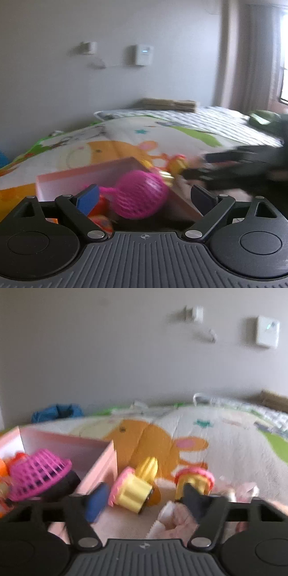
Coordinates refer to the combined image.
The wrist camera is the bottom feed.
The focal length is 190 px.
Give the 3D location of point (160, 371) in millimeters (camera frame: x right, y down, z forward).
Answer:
(88, -322, 984)

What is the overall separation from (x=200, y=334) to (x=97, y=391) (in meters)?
0.662

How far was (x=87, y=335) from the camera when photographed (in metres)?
0.970

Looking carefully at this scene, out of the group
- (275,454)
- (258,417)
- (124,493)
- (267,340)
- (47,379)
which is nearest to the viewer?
(124,493)

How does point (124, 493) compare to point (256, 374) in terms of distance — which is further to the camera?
point (256, 374)

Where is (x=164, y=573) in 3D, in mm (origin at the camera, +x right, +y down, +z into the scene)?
(5, 37, 40)

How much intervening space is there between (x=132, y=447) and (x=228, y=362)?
2.651 feet

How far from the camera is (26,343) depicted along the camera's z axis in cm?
103.8

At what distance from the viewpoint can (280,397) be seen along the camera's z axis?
28.50 inches

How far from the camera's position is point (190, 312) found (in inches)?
32.41

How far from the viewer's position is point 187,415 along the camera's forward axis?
18.48 inches

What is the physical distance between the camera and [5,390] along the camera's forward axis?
122.1 centimetres

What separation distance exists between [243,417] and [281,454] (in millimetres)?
284

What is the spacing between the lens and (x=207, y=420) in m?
0.428

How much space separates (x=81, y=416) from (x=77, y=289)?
80.2 cm

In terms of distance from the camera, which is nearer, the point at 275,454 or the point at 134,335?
the point at 275,454

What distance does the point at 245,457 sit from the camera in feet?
0.981

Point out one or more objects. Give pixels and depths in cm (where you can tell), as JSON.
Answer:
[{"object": "mat", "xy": [257, 452], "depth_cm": 30.6}, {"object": "pink basket", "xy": [39, 475], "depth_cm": 15.3}, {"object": "pink box", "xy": [101, 447]}]
